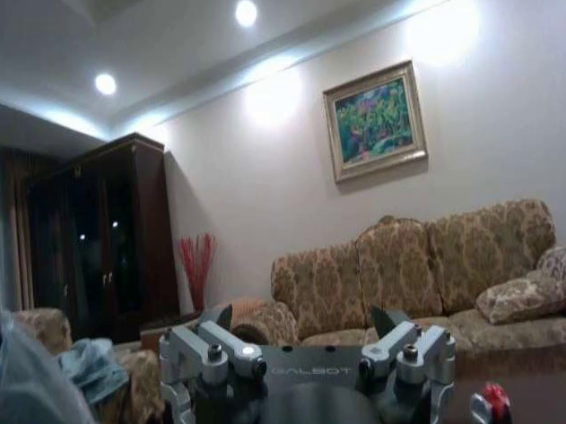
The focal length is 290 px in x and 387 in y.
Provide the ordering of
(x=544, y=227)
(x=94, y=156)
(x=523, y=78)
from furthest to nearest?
(x=94, y=156) > (x=523, y=78) > (x=544, y=227)

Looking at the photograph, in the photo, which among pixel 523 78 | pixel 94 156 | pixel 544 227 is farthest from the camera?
pixel 94 156

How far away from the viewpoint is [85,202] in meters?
3.03

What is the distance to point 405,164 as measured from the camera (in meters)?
2.50

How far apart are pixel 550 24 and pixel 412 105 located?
1062 millimetres

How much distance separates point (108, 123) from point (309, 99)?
7.989 feet

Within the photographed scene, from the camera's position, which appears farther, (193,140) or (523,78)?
(193,140)

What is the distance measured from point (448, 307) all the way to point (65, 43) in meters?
3.32

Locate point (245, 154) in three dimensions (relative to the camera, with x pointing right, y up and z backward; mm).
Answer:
(-382, 433, -2966)

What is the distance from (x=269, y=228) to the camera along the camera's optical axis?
2839 mm

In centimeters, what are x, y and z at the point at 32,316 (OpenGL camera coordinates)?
(-134.3, -42.3, -156.6)

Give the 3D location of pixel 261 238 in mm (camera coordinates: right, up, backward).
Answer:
(-211, -199, -2854)

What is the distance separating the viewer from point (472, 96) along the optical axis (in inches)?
93.34

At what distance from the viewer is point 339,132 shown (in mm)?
2668

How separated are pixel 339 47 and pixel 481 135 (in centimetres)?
133.7

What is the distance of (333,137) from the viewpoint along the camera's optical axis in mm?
2683

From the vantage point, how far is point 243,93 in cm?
301.0

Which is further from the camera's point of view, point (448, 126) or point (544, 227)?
point (448, 126)

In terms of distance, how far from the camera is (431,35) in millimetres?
2484

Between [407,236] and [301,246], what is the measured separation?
0.94 meters

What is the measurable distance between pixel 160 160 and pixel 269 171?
123.1cm

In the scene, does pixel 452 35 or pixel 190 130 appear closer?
pixel 452 35

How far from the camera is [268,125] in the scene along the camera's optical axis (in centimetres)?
290.9
